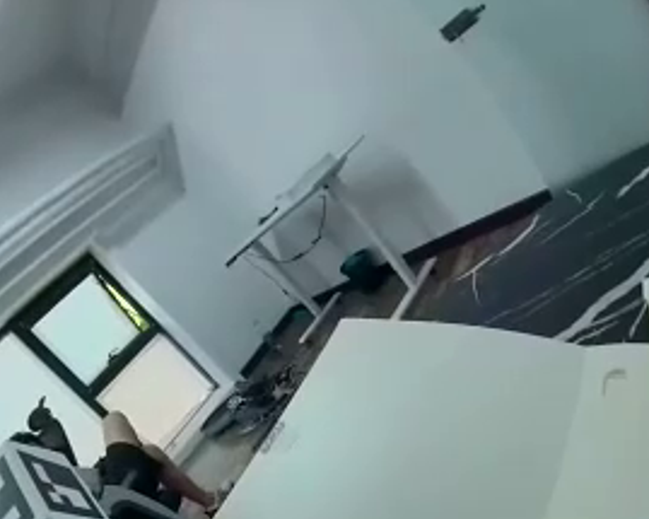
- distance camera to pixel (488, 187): 2.18 m.
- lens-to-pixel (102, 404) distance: 2.36 m.
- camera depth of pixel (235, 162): 2.88 m.
